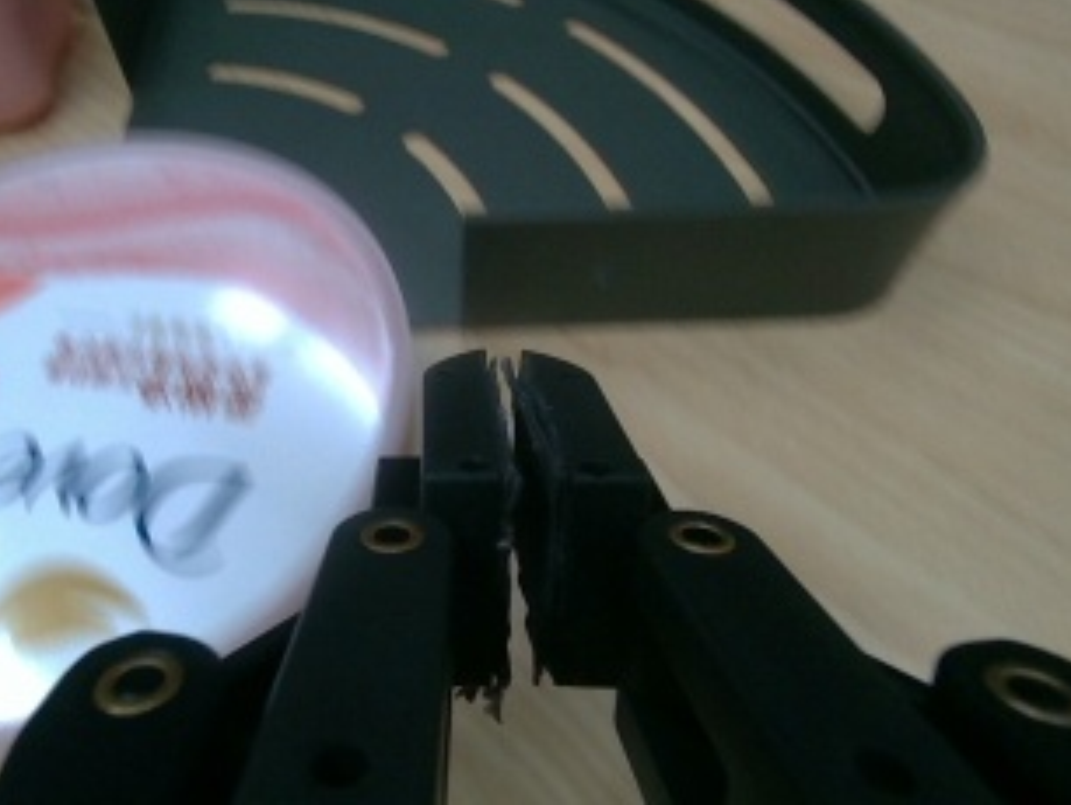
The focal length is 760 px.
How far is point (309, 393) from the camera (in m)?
0.118
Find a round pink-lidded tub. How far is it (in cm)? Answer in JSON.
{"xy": [54, 418], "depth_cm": 11.6}
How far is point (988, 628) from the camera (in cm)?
15.2
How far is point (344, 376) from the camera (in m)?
0.118
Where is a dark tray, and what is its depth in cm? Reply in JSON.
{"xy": [670, 243], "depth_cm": 16.8}
